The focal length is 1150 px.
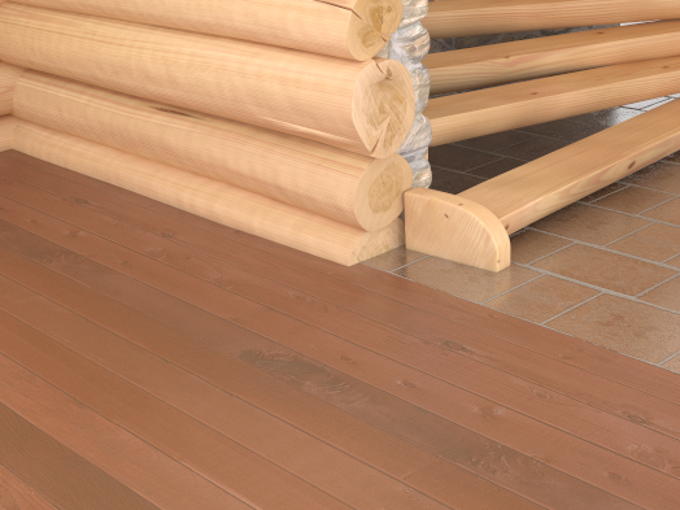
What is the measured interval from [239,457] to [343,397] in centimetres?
49

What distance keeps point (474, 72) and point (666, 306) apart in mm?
2107

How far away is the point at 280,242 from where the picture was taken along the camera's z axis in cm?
536

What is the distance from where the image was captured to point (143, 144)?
6.13 metres

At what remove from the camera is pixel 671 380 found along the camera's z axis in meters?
3.93

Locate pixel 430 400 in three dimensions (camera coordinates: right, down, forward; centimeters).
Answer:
(31, 49, 389)

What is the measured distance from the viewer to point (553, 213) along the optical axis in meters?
5.55

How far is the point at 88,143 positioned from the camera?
21.8 ft

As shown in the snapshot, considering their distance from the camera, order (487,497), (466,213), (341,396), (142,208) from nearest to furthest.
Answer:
(487,497) → (341,396) → (466,213) → (142,208)

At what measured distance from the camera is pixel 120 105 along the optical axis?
20.7 feet

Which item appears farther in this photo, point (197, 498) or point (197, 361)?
point (197, 361)

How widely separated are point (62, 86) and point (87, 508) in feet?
12.8

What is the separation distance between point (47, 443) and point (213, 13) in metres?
2.36

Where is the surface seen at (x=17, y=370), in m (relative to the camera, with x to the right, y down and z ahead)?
(-1.20, 0.43, 4.27)

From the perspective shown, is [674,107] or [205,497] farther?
[674,107]

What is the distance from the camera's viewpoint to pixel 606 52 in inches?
254

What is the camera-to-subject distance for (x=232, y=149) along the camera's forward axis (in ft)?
18.3

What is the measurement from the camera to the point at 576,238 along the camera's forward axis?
523 cm

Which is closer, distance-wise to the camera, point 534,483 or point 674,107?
point 534,483

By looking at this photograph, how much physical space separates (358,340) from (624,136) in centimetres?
236

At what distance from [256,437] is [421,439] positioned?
53 cm

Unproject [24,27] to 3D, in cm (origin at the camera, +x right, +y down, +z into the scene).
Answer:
(-182, -131, 671)

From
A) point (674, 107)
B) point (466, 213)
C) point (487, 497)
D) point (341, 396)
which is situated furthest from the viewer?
point (674, 107)
